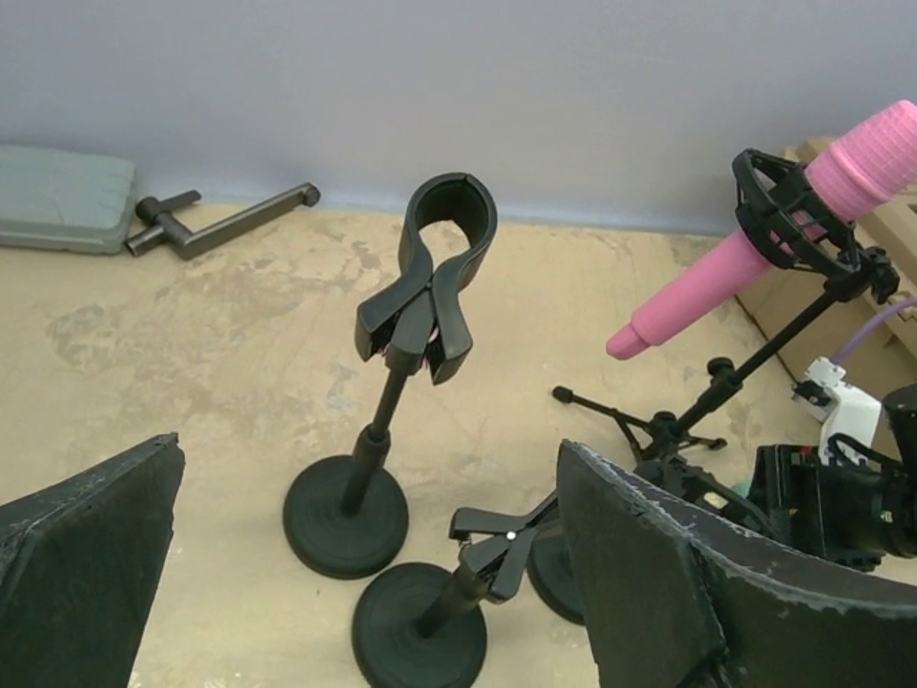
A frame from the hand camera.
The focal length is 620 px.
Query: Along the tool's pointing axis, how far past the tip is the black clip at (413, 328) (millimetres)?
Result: 107
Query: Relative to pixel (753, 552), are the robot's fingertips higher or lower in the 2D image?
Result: higher
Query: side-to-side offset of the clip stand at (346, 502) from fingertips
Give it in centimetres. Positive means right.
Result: -3.9
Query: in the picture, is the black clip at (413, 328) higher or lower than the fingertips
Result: higher
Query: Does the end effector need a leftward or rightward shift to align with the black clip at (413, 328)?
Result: right
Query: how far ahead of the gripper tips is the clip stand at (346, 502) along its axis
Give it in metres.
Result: 0.164
